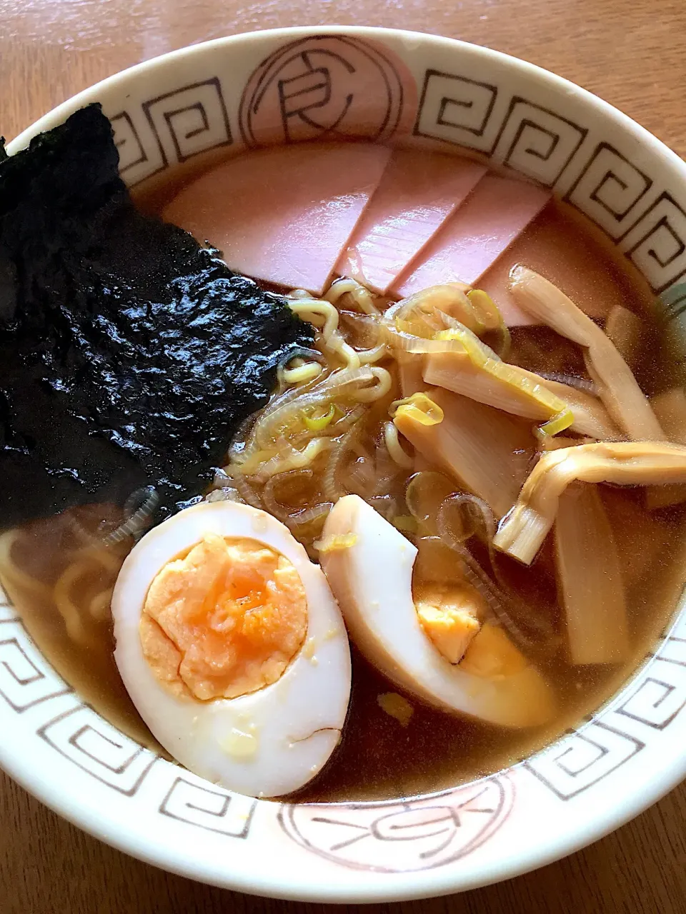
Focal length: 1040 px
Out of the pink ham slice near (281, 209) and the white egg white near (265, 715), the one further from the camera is the pink ham slice.
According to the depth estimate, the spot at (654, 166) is 21 cm from the camera.
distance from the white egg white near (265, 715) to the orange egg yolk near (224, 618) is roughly 2 cm
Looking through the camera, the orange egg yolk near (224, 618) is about 19 cm away.
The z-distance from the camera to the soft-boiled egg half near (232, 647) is 19 cm.
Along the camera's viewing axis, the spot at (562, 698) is 20 cm out.
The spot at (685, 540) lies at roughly 21 cm from the camera.
